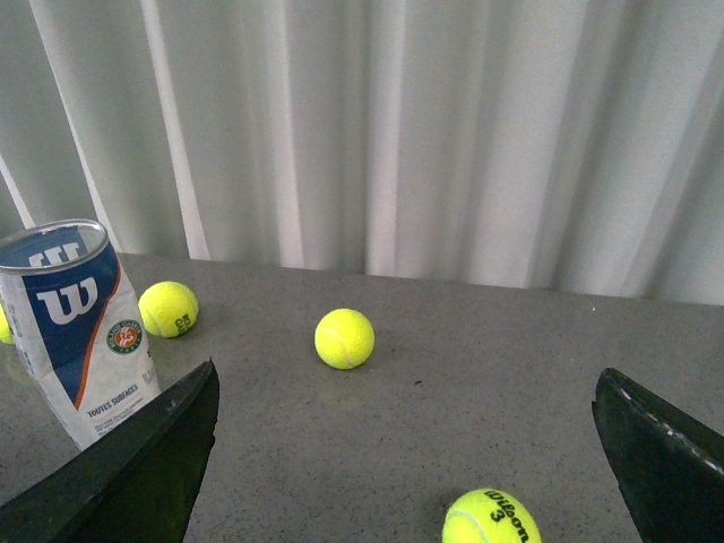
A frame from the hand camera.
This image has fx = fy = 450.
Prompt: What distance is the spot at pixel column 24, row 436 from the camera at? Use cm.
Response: Looks like 43.4 cm.

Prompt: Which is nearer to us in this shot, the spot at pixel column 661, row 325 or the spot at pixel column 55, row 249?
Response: The spot at pixel column 55, row 249 is in front.

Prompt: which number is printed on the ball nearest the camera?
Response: a black 3

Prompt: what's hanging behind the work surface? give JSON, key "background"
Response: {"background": "pale grey curtain"}

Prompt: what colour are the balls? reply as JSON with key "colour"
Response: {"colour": "yellow"}

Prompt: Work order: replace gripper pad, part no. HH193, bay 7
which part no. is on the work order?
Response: The part number is HH193.

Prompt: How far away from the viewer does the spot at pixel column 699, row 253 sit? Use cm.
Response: 64.8 cm from the camera.

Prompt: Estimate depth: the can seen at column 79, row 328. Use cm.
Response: Depth: 30.3 cm.

